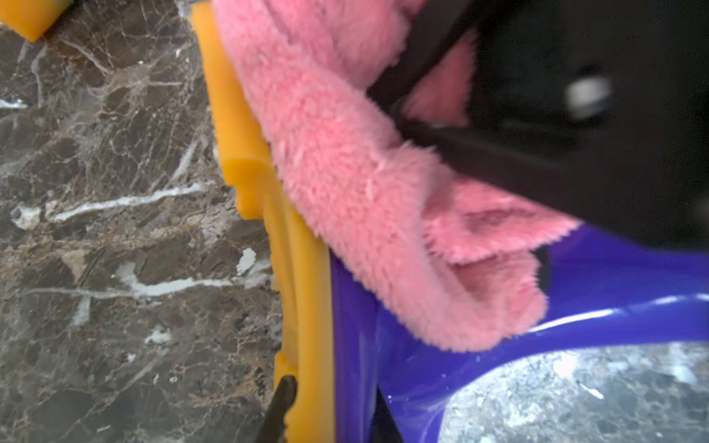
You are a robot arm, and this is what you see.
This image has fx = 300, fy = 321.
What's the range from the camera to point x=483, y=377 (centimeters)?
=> It's about 13.5 cm away.
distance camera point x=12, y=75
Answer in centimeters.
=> I'd say 14.5 cm.
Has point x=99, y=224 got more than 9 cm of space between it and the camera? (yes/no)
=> Yes
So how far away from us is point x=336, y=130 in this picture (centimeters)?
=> 6.9 cm from the camera.
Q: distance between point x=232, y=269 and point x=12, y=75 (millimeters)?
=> They're about 158 mm apart.
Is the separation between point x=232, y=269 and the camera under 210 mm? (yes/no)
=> Yes
